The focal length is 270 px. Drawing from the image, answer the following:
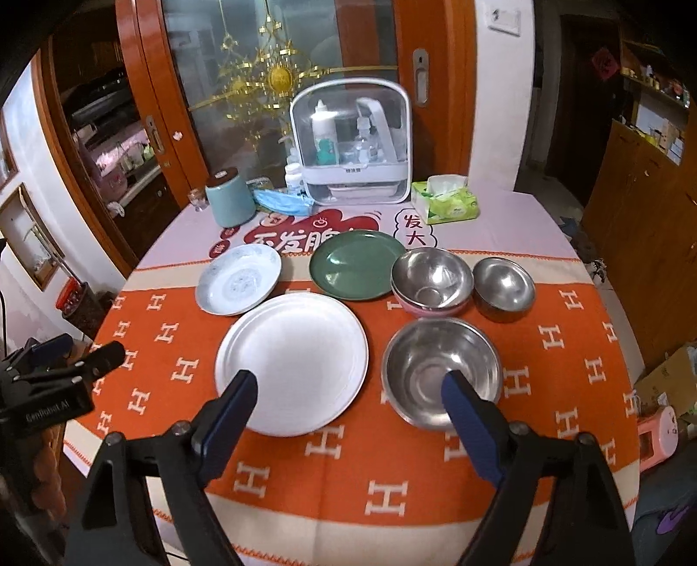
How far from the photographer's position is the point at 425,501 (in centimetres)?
23.8

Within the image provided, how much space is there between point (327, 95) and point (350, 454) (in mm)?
655

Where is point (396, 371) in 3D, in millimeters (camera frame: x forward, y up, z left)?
(320, -89, -58)

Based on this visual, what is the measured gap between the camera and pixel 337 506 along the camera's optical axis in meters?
0.245

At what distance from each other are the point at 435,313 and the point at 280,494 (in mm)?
310

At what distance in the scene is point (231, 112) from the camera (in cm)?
56.8

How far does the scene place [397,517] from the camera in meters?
0.229

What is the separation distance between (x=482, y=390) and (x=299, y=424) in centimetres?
23.3

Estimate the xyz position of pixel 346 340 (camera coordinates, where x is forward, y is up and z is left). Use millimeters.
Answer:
(375, -58, 4)

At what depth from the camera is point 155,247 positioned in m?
0.632

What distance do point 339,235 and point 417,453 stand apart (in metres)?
0.409

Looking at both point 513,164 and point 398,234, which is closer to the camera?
point 398,234

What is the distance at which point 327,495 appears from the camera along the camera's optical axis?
25.5cm

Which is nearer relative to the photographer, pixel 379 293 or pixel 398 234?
pixel 379 293

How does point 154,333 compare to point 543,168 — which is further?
point 543,168

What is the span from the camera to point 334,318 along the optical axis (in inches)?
15.70

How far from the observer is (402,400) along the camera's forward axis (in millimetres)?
295
